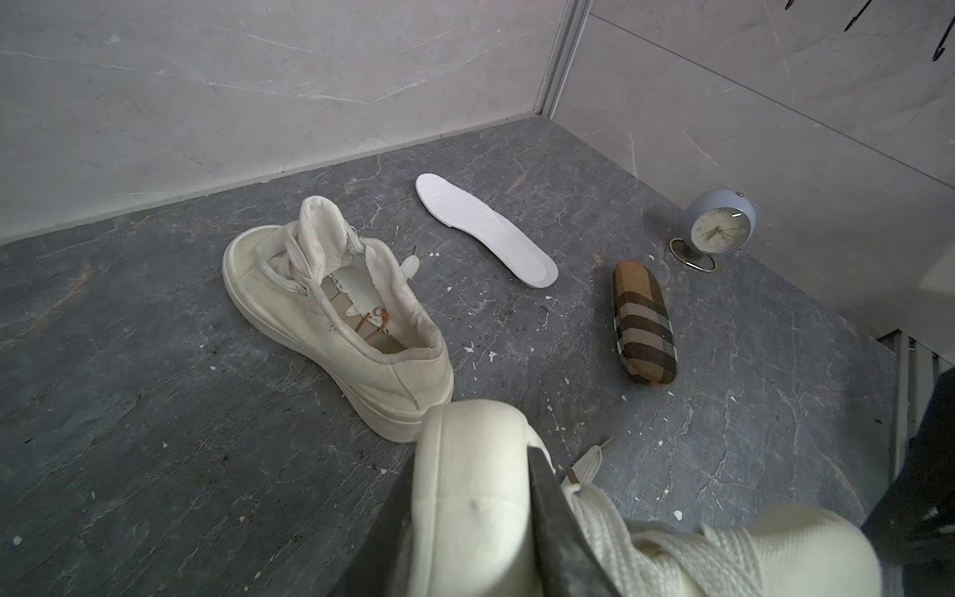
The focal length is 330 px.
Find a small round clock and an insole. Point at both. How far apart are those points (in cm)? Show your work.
Small round clock: pixel (717, 220), depth ≈ 47.3 cm
Insole: pixel (459, 210), depth ≈ 46.8 cm
Offset in the image plane ≈ 36.6 cm
Depth offset = 47.3 - 46.8 = 0.5 cm
Distance = sqrt(offset in the image plane^2 + depth offset^2) = sqrt(36.6^2 + 0.5^2) = 36.6 cm
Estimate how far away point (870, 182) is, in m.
0.481
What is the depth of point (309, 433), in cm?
26.5
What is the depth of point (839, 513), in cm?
31.5
